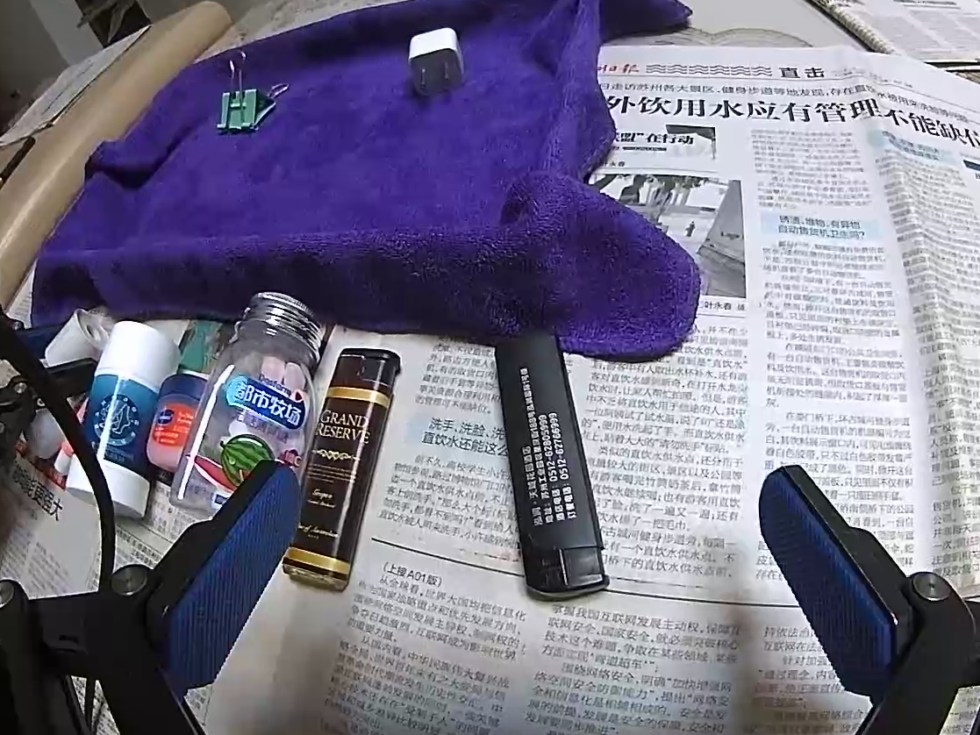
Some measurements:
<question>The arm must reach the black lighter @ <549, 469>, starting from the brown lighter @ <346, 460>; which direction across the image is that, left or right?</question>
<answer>Right</answer>
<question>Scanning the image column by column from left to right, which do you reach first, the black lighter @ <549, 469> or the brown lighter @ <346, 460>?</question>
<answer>The brown lighter</answer>
